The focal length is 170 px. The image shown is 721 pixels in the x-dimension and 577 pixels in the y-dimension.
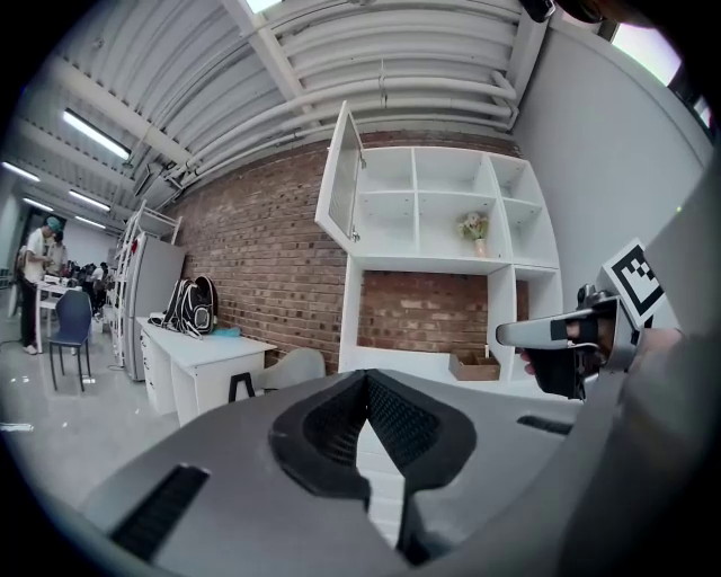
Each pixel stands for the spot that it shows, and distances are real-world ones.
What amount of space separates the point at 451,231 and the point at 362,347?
81.1 centimetres

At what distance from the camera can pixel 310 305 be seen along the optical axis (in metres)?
1.058

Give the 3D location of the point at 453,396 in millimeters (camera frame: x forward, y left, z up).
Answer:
(63, -41, -49)

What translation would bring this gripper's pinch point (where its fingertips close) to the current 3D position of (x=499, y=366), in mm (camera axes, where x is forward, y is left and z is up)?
(463, -585, -292)

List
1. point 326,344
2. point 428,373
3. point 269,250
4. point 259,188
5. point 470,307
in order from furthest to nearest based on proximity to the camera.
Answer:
point 259,188
point 269,250
point 326,344
point 470,307
point 428,373

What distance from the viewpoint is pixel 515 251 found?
2.522 feet

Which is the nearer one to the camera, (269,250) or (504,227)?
(504,227)

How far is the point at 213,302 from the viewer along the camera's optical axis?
0.988 metres

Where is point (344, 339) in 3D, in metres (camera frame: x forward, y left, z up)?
(0.674, 0.071, -0.217)

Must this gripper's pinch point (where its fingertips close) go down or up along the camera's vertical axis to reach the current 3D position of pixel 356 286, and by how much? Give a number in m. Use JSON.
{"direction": "up", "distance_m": 0.053}

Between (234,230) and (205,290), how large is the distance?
2.150 feet

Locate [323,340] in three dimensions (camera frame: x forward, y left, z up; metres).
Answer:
(1.004, 0.231, -0.333)

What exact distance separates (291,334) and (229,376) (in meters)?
0.459

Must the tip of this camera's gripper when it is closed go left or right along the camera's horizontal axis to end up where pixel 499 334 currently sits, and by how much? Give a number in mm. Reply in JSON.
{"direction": "right", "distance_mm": 145}

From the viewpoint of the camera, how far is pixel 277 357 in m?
1.051

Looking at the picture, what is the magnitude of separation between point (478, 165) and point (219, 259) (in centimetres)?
214.5

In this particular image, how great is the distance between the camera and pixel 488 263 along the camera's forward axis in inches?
24.23

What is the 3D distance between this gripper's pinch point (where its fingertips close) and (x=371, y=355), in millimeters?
805

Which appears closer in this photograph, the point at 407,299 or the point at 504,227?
the point at 504,227

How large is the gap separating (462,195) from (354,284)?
655 mm

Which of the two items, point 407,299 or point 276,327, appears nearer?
point 407,299

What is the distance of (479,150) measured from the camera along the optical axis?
974 mm

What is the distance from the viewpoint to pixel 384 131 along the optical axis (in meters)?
1.173

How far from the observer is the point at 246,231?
1.291 metres

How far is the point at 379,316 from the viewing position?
0.958 metres

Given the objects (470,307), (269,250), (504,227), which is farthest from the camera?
(269,250)

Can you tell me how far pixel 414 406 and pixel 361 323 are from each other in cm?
92.3
